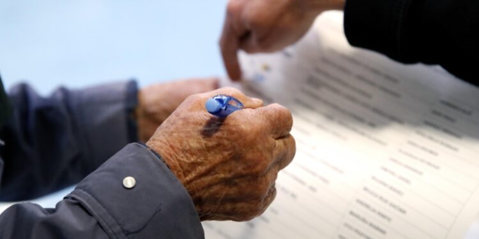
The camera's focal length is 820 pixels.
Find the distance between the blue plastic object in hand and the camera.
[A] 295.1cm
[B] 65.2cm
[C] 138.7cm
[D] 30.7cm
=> [B]
